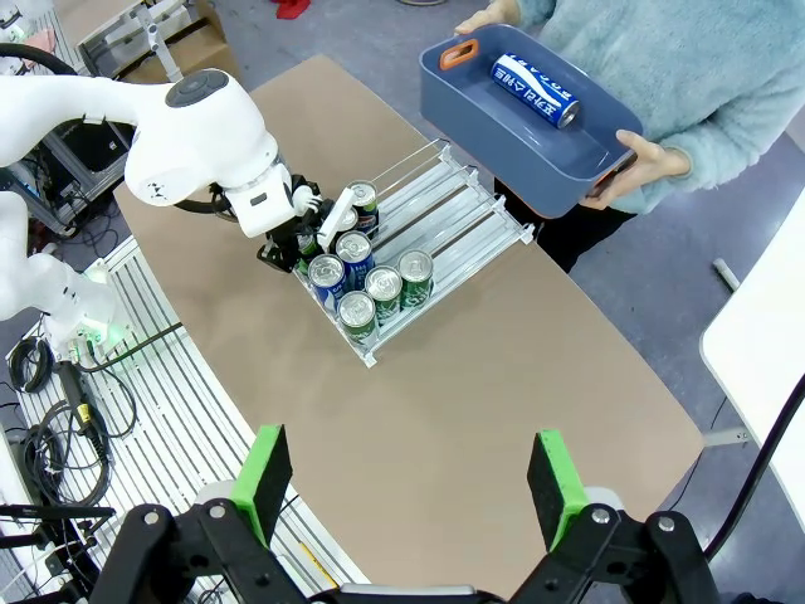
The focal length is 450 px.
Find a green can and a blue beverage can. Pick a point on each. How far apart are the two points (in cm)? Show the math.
Green can: at (356, 307), depth ≈ 61.8 cm
Blue beverage can: at (325, 271), depth ≈ 63.4 cm
Gap across the image ≈ 7.0 cm
Depth gap = 63.4 - 61.8 = 1.6 cm
Straight-line distance = √(gap across the image² + depth gap²) = √(7.0² + 1.6²) = 7.2 cm
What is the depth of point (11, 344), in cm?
165.2
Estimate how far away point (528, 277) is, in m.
0.780
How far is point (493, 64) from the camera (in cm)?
63.9
